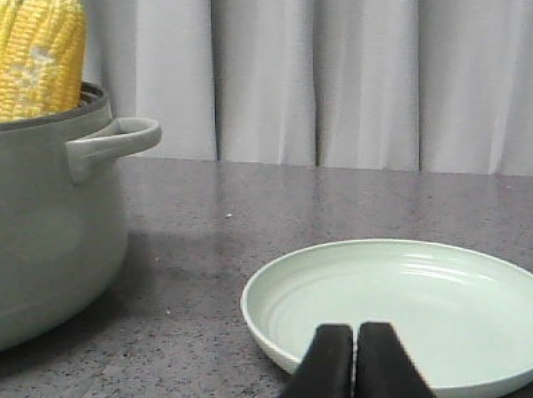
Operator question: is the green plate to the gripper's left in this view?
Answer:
no
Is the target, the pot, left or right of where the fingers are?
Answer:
left
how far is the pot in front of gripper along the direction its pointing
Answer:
Roughly 21.9 cm.
